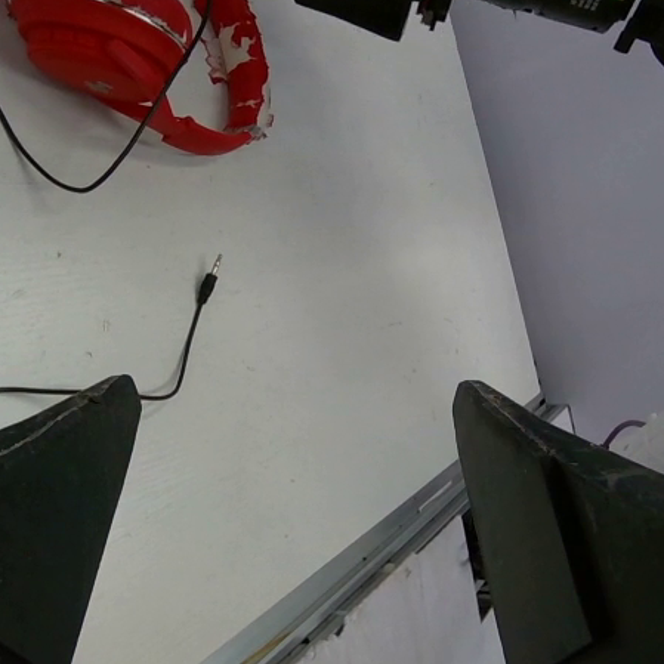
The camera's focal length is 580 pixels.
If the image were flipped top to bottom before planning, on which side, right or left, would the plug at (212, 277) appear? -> Left.
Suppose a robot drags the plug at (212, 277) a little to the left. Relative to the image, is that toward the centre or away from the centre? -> Away from the centre.
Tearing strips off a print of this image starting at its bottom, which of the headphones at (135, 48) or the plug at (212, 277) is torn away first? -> The plug.
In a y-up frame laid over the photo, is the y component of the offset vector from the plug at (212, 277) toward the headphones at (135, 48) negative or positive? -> Positive.
